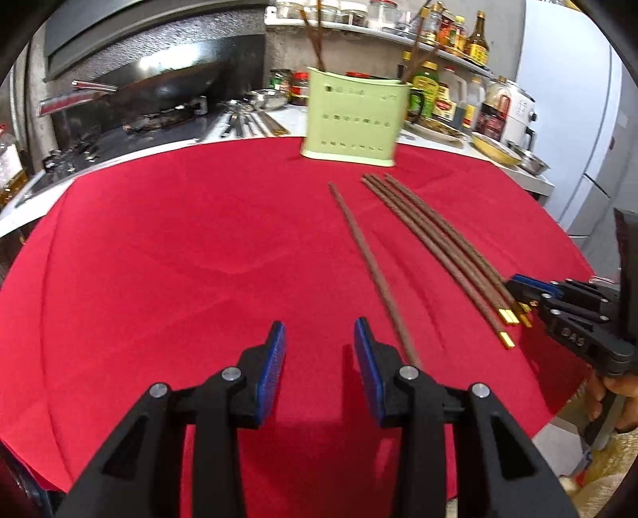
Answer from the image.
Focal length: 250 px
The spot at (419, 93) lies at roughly 38.9 cm from the camera.
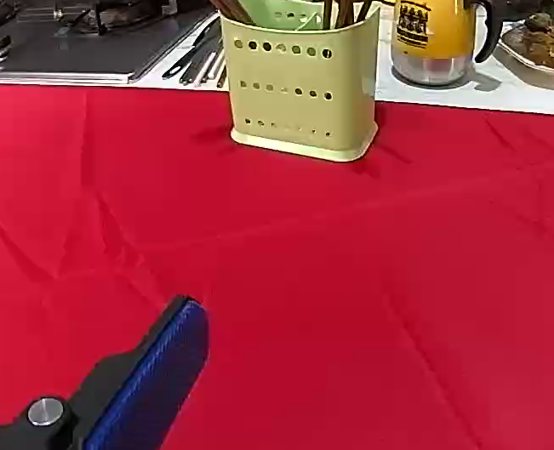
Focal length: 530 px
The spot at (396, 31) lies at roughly 57.7 cm from the camera.
